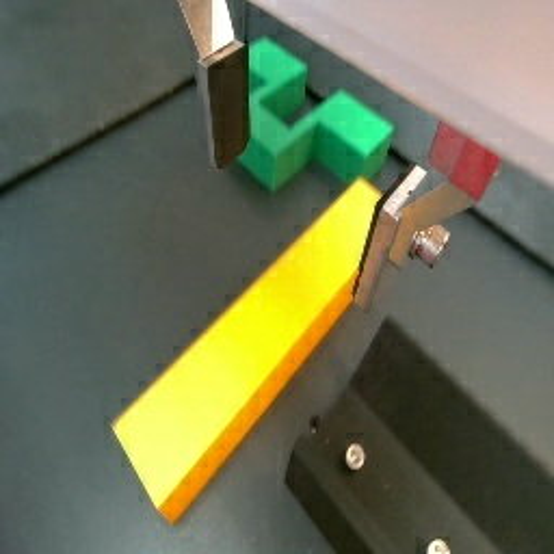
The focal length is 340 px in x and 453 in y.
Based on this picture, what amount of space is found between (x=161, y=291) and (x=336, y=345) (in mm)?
125

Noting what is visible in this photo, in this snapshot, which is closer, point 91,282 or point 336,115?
point 91,282

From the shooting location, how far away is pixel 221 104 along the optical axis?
138 millimetres

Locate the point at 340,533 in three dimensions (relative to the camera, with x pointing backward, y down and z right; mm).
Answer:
(-150, 85, 31)

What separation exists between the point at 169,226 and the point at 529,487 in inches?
10.00

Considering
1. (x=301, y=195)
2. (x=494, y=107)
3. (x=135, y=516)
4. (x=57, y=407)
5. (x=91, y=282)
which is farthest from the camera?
(x=301, y=195)

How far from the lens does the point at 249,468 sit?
0.189m

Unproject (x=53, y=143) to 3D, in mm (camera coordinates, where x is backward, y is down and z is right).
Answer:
(-288, -87, -187)

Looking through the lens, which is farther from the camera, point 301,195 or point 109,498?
point 301,195

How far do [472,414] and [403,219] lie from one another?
0.109 metres

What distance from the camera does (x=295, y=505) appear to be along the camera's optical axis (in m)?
0.181

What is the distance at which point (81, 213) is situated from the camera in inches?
10.60

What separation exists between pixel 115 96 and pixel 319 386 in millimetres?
270

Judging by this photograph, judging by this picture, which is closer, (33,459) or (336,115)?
(33,459)

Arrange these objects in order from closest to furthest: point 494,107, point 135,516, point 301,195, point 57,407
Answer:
point 494,107, point 135,516, point 57,407, point 301,195

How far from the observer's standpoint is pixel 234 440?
0.600 ft

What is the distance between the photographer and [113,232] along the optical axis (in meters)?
0.261

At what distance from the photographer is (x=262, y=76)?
0.321m

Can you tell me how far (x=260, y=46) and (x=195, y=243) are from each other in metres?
0.185

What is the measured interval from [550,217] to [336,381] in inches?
7.96

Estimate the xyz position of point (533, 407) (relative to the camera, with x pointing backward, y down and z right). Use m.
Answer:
(-0.214, 0.062, 0.168)

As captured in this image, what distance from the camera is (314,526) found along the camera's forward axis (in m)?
0.177

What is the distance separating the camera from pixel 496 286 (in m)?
0.258
